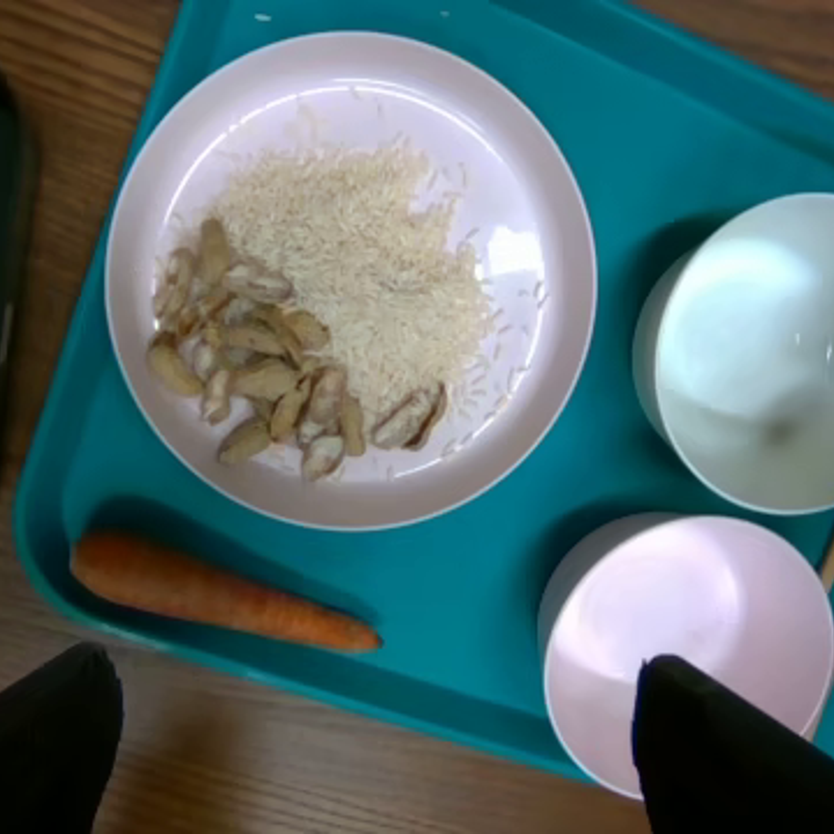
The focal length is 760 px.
If I nudge the carrot horizontally to increase its separation from the gripper, does it move right or left?
left
If arms enter from the left and right edges of the photo and the nearer arm always does the grasp, should the right arm take the carrot?
no
